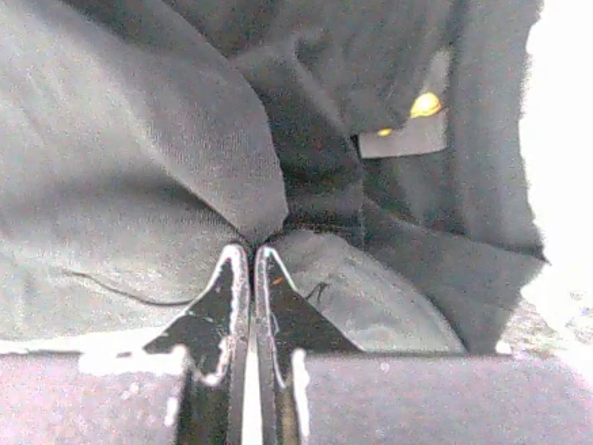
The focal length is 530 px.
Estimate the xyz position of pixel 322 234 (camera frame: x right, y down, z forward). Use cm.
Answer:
(1.0, 0.5, 22.4)

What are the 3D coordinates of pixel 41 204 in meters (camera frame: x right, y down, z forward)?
(-0.121, -0.009, 0.244)

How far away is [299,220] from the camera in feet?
0.77

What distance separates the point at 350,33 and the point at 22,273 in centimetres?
21.0

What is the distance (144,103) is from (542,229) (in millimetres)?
180

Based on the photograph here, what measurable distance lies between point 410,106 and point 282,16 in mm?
64

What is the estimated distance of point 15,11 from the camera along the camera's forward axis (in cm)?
21.0

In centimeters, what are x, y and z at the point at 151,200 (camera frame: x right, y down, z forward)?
(-5.9, -0.9, 21.3)

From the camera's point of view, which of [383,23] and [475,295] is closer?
[383,23]

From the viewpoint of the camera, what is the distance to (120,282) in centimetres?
23.4

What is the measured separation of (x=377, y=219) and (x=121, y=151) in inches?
4.67

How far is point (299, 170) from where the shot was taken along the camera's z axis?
0.23m

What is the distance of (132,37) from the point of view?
219 millimetres

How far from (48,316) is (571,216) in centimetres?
26.4

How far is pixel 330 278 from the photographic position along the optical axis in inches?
8.49

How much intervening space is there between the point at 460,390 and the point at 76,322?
0.28 meters

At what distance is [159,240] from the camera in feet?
0.70

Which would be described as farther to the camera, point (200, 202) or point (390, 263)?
point (390, 263)

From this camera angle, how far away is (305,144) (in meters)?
0.23

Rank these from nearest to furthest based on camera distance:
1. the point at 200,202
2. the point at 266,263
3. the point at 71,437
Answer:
the point at 71,437, the point at 266,263, the point at 200,202

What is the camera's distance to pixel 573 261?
0.25m

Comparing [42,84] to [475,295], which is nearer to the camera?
[42,84]

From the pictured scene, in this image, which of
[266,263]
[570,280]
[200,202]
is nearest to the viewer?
[266,263]
